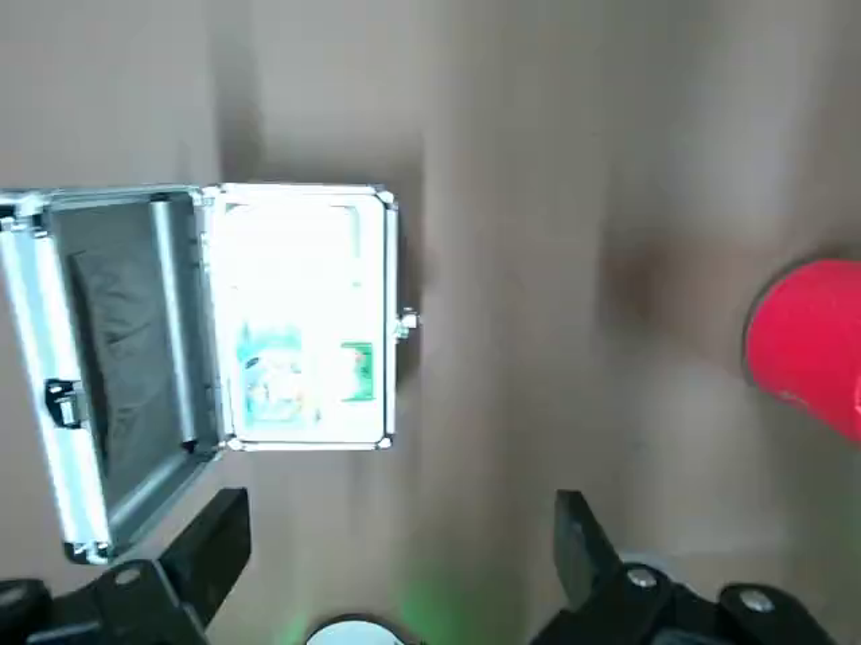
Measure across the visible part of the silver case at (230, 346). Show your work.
Physical size ≈ 30.5 cm
Edges: (28, 382), (415, 314)
Apparent size = sqrt((415 - 28)^2 + (382 - 314)^2) = 393 px
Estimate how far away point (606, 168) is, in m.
0.577
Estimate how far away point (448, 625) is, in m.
0.750
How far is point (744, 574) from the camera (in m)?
0.761
